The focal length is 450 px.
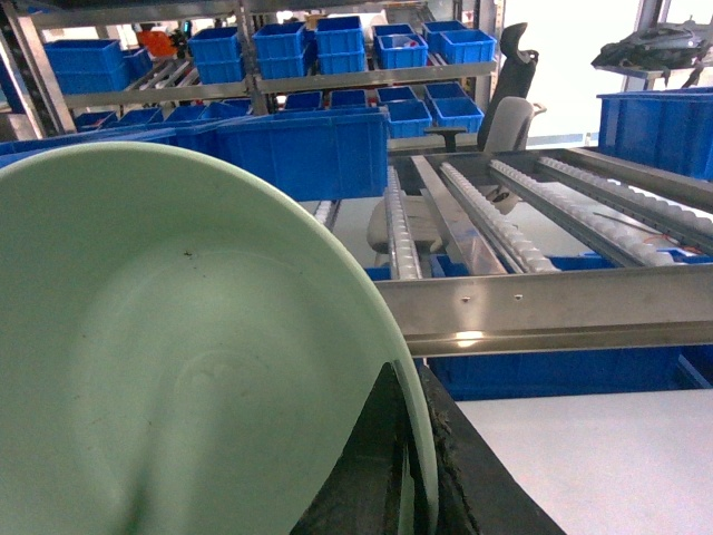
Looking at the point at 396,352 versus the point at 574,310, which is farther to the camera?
the point at 574,310

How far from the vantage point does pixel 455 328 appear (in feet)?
1.717

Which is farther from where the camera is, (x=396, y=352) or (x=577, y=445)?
(x=577, y=445)

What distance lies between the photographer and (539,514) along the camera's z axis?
6.2 cm

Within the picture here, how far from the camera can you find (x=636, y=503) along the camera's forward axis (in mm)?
456

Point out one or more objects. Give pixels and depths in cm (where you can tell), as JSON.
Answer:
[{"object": "large deep blue plastic crate", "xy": [301, 151]}, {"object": "small round pale mint-green bowl", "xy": [189, 357], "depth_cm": 12.3}]

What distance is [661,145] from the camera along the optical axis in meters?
1.031

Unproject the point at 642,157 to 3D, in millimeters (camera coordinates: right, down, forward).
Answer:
(679, -294, 1091)

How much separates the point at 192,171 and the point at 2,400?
0.290 feet

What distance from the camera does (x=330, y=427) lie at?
0.107m

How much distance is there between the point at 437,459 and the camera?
7.3cm

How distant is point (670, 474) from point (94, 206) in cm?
59.2

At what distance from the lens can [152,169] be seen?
77 mm

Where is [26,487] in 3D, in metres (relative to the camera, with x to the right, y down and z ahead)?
(-0.085, 0.053, 0.111)

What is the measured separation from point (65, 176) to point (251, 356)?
2.37 inches

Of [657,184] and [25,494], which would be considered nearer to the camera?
[25,494]

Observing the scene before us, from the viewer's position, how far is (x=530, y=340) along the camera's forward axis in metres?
0.527

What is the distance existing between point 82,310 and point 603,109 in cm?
141.5
